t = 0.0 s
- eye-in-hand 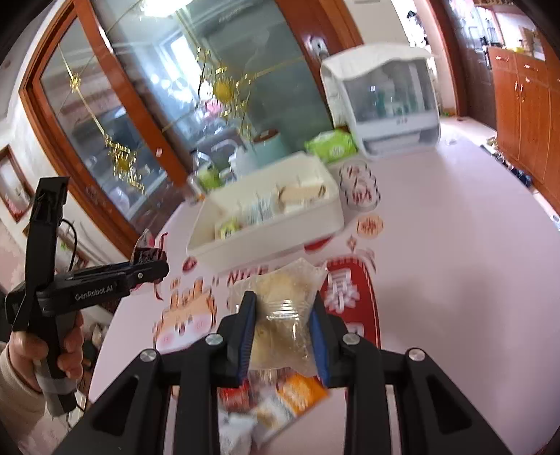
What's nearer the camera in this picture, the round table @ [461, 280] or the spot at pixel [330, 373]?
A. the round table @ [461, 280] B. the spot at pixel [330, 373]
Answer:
B
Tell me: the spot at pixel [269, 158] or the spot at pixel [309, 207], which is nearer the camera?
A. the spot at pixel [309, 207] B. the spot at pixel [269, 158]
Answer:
A
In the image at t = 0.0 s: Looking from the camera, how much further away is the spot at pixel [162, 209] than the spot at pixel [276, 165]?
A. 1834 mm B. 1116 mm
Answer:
B
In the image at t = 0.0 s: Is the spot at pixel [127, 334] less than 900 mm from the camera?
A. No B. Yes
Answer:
B
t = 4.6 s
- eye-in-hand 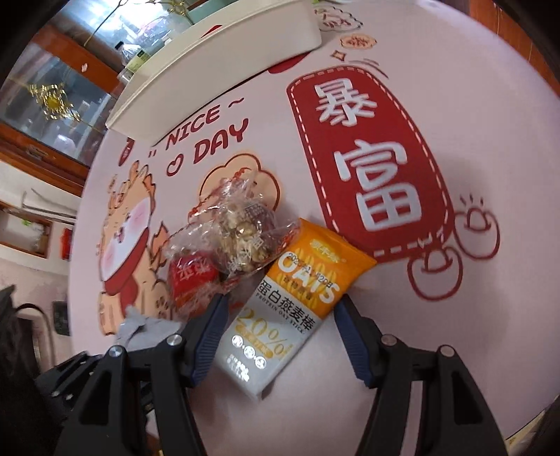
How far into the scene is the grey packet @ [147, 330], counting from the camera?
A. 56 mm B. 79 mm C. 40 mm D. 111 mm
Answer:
D
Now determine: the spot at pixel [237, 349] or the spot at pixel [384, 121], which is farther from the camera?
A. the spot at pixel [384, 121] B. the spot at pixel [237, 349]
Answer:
A
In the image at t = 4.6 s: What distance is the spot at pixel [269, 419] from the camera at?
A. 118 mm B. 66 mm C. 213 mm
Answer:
A
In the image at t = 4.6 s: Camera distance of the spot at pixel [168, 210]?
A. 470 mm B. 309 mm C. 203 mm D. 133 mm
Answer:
C
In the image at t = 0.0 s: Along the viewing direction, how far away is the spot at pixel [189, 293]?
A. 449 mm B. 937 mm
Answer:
A
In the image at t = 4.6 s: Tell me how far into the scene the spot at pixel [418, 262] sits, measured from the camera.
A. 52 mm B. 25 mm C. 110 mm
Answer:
C
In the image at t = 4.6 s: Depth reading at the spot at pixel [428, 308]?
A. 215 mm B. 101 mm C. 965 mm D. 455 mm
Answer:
B
